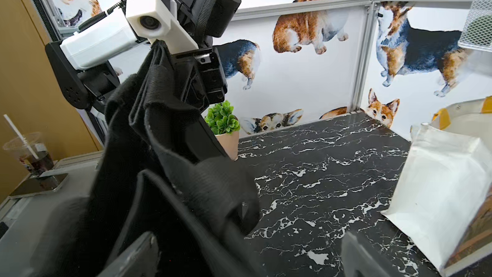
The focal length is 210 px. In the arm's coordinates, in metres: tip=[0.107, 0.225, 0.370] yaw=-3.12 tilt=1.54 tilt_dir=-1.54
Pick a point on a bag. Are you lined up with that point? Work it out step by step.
Bag: at (478, 173)
Going straight down, the gripper lands: below the picture
Offset right in the picture: about 0.335 m
Offset up in the picture: about 0.192 m
Picture right, in the arm's axes = (cos(yaw), sin(yaw)) = (cos(-3.12), sin(-3.12)) = (-1.000, -0.022)
Picture up, in the arm's axes = (-sin(yaw), cos(yaw)) = (0.022, -1.000)
Move = offset right * picture right + offset up * picture up = 0.335 * (-1.000, -0.022) + 0.192 * (0.022, -1.000) = (-0.331, -0.199) m
New position = tip + move = (0.107, 0.225) + (-0.331, -0.199) = (-0.224, 0.026) m
Distance to move = sqrt((-0.331)^2 + (-0.199)^2) = 0.386 m
Lined up (within 0.02 m)? 0.386 >= 0.02, so no
